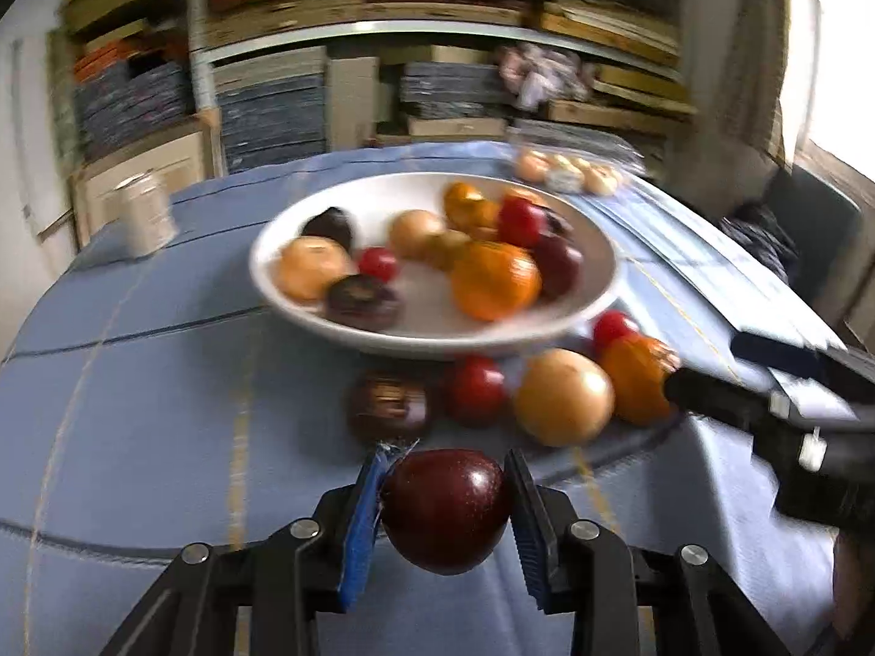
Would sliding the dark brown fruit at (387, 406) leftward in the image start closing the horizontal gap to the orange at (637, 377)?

No.

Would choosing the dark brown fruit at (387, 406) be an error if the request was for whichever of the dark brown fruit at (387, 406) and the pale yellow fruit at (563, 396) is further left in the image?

No.

